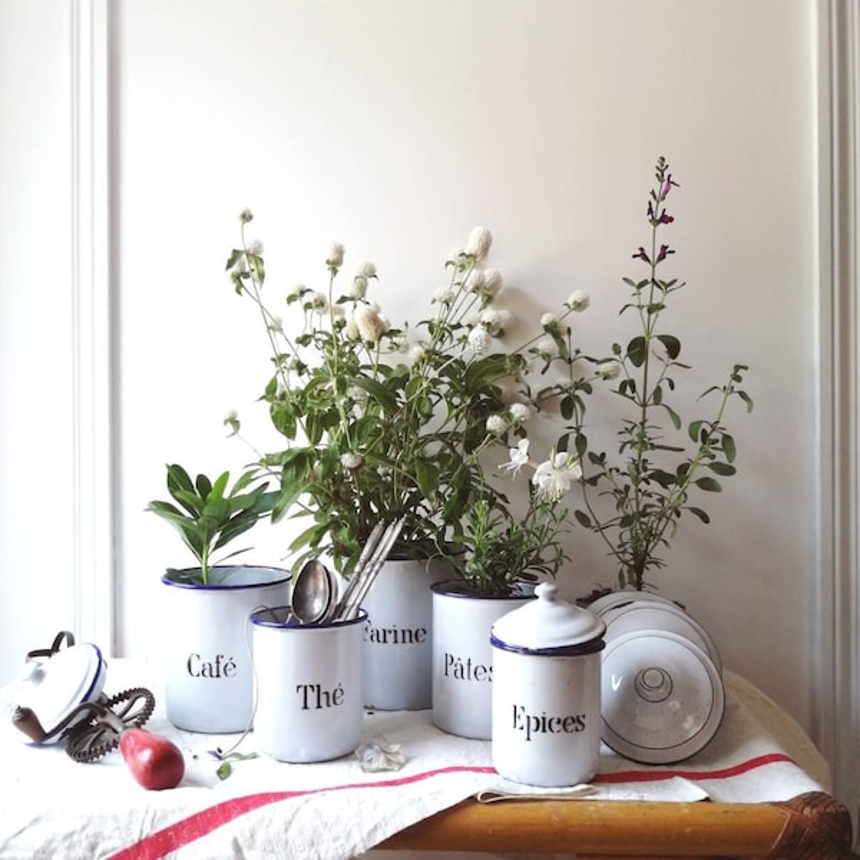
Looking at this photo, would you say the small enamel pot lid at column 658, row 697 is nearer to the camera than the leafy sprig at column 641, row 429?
Yes

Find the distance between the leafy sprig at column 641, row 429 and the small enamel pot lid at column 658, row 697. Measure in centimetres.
34cm

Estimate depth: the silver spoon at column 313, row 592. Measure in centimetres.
117cm

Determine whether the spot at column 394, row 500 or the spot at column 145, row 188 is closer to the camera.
The spot at column 394, row 500

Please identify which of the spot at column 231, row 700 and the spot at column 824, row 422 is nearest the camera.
The spot at column 231, row 700

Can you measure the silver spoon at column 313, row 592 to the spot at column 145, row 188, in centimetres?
59cm

